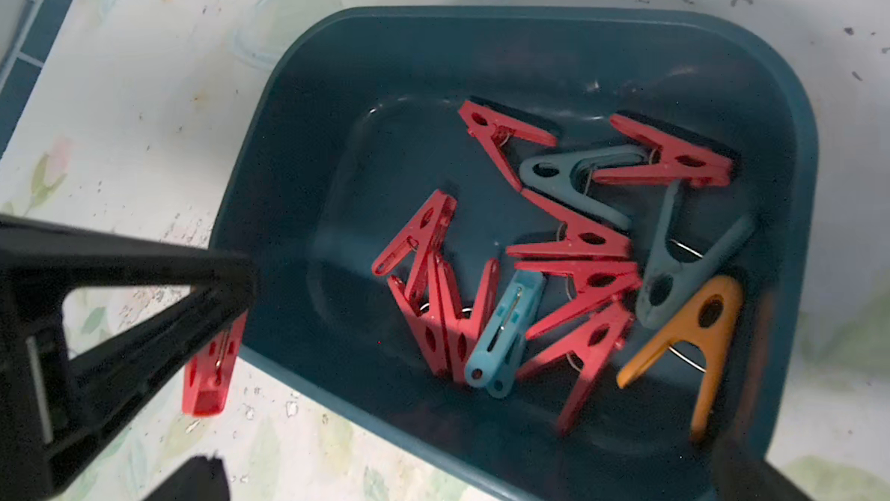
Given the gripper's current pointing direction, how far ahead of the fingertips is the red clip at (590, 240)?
about 0.136 m

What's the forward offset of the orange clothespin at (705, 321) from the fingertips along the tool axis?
about 0.096 m

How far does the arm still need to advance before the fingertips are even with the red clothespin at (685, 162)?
about 0.141 m

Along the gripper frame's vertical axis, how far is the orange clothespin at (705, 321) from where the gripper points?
down by 0.048 m

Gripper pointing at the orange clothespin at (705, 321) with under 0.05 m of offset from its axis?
no

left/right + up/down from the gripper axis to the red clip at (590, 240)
right by 0.061 m, then down by 0.038 m

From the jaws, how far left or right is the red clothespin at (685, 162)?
right by 0.100 m

